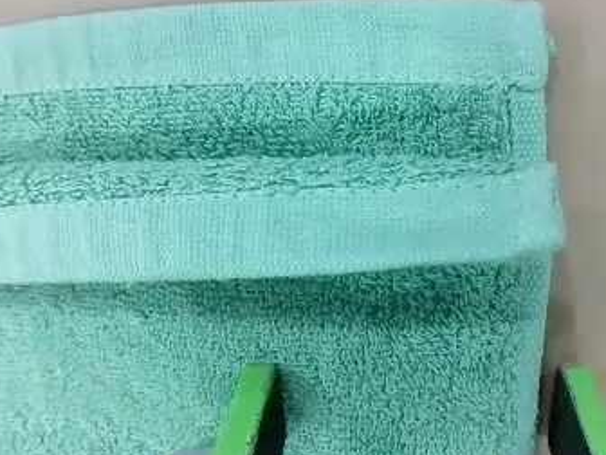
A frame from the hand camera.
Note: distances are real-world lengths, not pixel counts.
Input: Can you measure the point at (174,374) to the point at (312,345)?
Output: approximately 1.5 inches
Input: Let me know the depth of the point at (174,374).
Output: approximately 6.3 inches
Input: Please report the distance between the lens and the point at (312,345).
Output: approximately 5.9 inches
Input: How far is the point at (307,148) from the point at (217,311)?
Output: approximately 1.7 inches
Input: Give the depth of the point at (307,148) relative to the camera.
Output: approximately 5.7 inches
